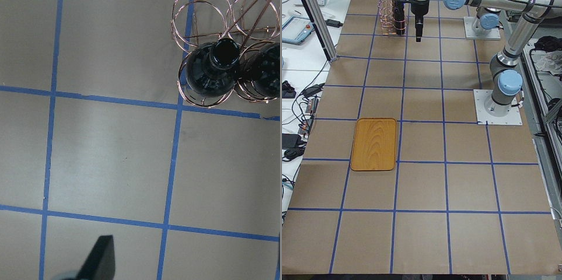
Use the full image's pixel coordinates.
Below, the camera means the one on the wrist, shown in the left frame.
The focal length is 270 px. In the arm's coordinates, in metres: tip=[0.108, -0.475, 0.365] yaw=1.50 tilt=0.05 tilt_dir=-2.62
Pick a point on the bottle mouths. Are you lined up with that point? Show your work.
Bottle mouths: at (225, 53)
Where the gripper would land: (186, 160)
Error right in the image ≈ 0.035 m
Error up in the image ≈ 0.136 m
Image right, in the arm's axes = (cos(yaw), sin(yaw)) = (cos(1.50), sin(1.50)) = (0.071, 0.997)
Image up, in the arm's axes = (-sin(yaw), cos(yaw)) = (-0.997, 0.071)
Move = error right × image right + error up × image up = 0.035 × (0.071, 0.997) + 0.136 × (-0.997, 0.071) = (-0.133, 0.045) m
New position = tip + move = (0.108, -0.475) + (-0.133, 0.045) = (-0.025, -0.430) m
Distance to move = √((-0.133)² + 0.045²) = 0.140 m
Lined up (within 0.02 m)? 0.140 ≥ 0.02, so no
